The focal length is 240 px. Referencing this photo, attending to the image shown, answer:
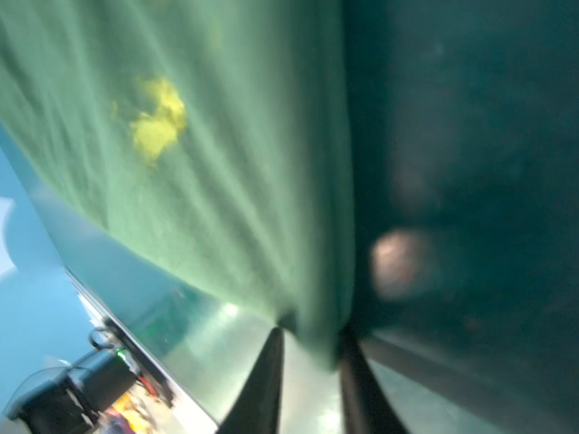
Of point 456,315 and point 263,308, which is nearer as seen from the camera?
point 456,315

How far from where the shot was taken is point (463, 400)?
72mm

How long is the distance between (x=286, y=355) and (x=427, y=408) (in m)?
0.068

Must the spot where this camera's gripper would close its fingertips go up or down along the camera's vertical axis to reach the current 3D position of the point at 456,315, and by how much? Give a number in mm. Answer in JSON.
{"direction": "up", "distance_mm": 22}

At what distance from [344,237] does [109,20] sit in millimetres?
91

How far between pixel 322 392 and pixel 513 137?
12.5 centimetres

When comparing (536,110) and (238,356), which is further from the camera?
(238,356)

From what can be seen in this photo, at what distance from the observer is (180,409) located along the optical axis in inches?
14.91

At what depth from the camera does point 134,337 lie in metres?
0.397

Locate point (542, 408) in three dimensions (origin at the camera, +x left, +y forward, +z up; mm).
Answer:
(-65, 60, -46)

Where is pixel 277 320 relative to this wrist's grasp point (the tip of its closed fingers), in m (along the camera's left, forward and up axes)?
(0.011, 0.008, 0.006)

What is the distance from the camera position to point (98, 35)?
0.077 metres

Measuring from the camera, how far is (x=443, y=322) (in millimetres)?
65

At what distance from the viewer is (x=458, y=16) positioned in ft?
0.129

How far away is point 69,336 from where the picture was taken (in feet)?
2.157

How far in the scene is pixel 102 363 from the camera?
0.402 m

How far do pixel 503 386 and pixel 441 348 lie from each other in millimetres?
16

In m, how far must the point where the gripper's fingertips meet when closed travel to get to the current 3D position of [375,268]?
0.045

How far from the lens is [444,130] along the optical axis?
0.047 meters

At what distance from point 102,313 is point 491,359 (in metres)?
0.632

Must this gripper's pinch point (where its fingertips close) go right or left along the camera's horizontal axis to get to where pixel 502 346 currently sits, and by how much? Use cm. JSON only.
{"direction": "right", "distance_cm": 4.7}

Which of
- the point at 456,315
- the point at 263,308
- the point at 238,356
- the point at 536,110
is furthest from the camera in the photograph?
the point at 238,356

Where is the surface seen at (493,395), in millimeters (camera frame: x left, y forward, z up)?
(-57, 65, -46)

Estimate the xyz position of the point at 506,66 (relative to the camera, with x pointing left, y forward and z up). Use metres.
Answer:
(-0.038, 0.038, 0.025)

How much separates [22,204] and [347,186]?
667 millimetres

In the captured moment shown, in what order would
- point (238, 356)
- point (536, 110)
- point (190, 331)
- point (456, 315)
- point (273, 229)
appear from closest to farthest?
point (536, 110), point (456, 315), point (273, 229), point (238, 356), point (190, 331)

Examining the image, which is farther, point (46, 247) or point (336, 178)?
point (46, 247)
